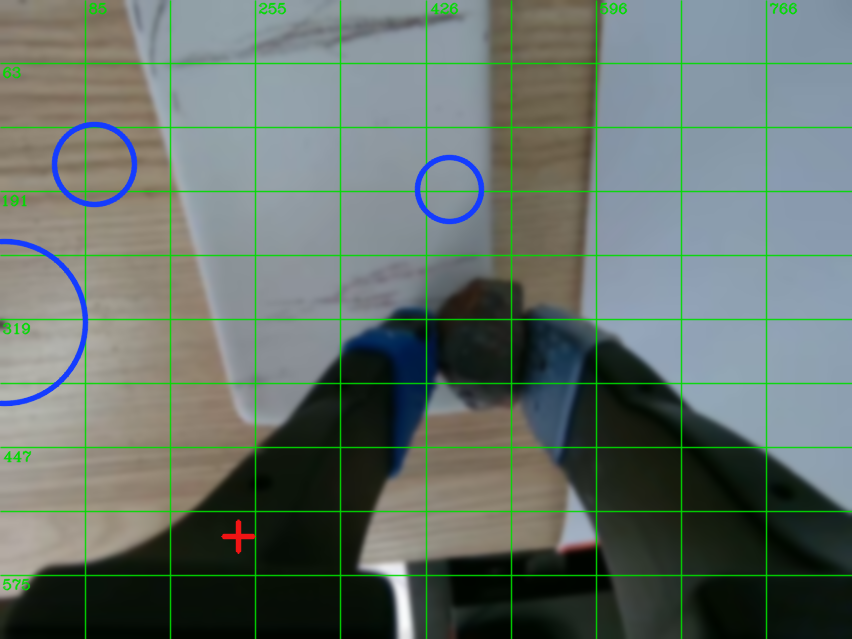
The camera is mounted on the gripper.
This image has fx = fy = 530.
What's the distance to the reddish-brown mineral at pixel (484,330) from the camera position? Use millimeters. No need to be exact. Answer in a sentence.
It's about 123 mm away.
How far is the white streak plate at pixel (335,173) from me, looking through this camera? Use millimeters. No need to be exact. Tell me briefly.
Looks like 97 mm.
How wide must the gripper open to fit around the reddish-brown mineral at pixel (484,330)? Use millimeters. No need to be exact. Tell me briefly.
21 mm
